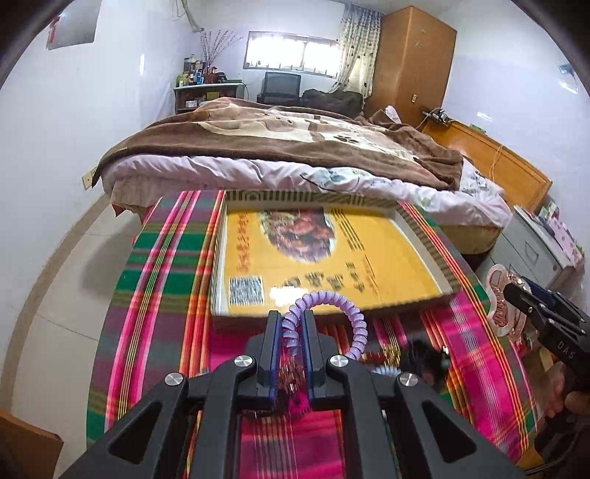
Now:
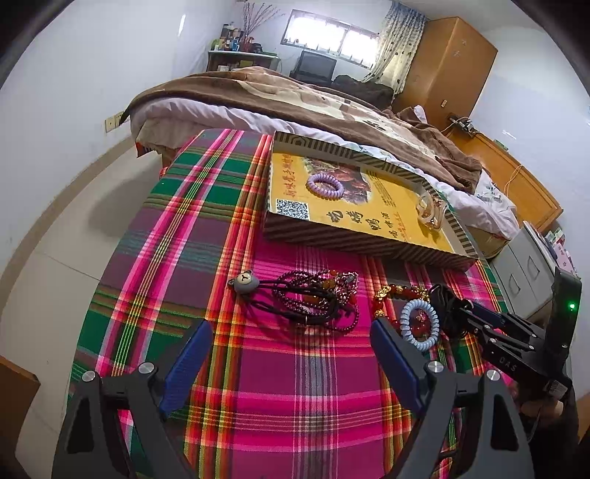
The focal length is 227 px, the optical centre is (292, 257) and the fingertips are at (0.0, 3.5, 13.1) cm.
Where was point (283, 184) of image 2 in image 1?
[237, 257]
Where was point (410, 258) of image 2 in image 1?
[379, 315]
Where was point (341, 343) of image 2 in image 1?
[298, 427]
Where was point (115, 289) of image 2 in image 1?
[103, 391]
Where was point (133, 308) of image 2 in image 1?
[120, 409]
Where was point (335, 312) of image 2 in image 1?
[284, 404]
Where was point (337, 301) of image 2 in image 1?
[285, 394]
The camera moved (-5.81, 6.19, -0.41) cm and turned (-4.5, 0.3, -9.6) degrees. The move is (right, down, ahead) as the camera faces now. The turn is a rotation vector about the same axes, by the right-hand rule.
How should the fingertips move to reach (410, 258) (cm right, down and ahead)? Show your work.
In image 1: (379, 315)
Lens distortion: too large to triangulate
Depth ≈ 25.3 cm
Right of the camera ≈ 14.5 cm
Down from the camera ≈ 0.1 cm
Offset = (right, down, depth) − fingertips = (14.5, 0.1, 25.3) − (0.0, 3.5, 13.1) = (14.5, -3.4, 12.2) cm
Between the fingers? no
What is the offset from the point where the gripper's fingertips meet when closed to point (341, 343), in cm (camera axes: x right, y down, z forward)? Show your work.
In image 1: (298, 427)
Lens distortion: too large to triangulate
Depth ≈ 17.2 cm
Right of the camera ≈ 3.9 cm
Down from the camera ≈ 6.9 cm
Offset = (right, down, depth) − fingertips = (3.9, 6.9, 17.2) − (0.0, 3.5, 13.1) = (3.9, 3.4, 4.1) cm
Between the fingers? no
